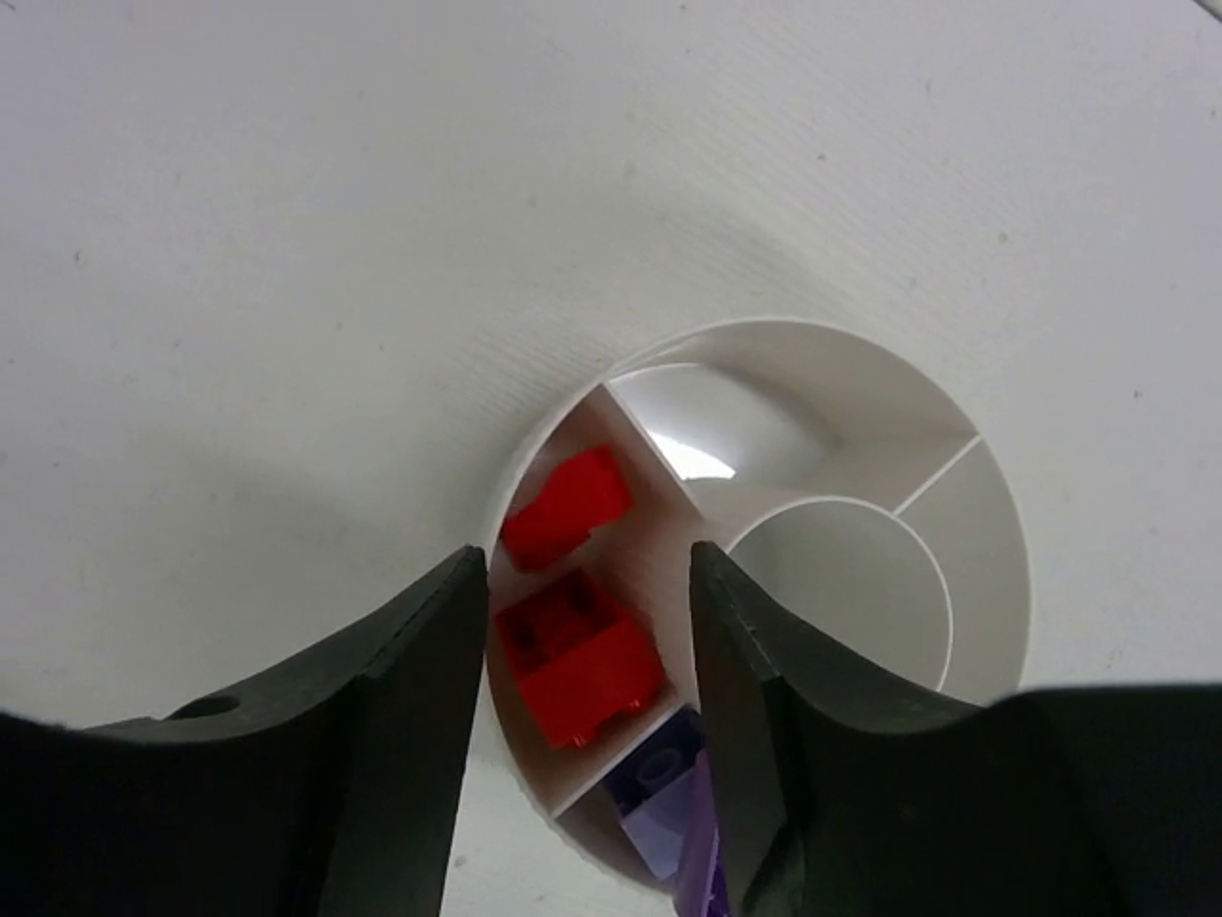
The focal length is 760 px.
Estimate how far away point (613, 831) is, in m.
0.187
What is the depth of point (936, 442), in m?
0.206
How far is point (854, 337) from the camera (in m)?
0.190
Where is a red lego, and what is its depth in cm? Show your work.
Position in the image: (583, 660)
Endpoints: (522, 690), (638, 624)
Size in pixels = √((638 - 522)² + (690 - 624)²) = 133 px
Real size ≈ 3.2 cm
Depth = focal length × real size / size in pixels = 760 × 3.2 / 133 = 18.3 cm
